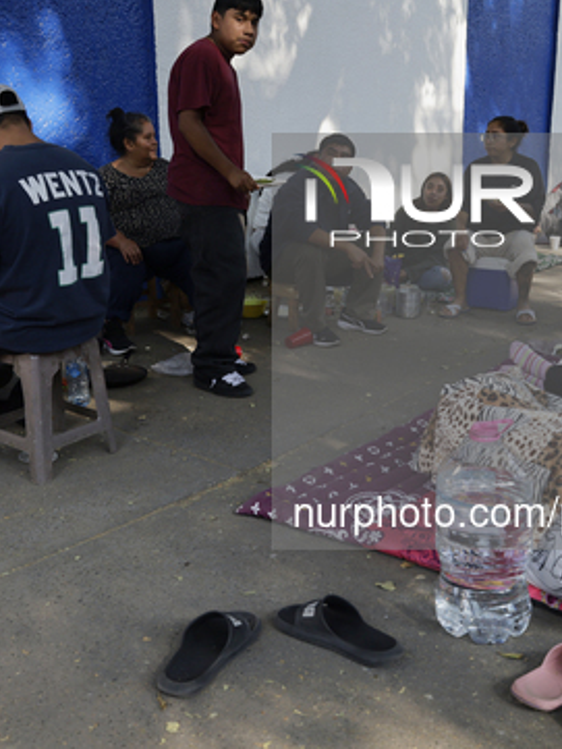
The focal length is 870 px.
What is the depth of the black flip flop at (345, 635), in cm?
258.0
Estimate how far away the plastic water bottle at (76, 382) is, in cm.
453.5
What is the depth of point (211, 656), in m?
2.486
